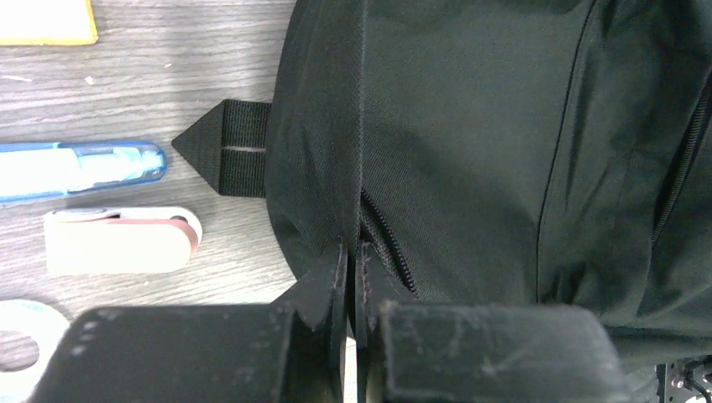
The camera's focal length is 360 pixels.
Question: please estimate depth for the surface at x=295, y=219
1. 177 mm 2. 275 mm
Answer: 1.

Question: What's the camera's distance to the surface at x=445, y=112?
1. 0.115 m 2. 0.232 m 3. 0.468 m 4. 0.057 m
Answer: 2.

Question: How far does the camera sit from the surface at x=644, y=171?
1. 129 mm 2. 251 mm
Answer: 2.

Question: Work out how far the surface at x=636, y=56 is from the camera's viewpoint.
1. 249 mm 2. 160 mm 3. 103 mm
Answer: 1.

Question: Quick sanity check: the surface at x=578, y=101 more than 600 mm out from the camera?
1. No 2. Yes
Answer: 1.

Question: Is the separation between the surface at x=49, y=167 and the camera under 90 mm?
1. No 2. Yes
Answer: 1.

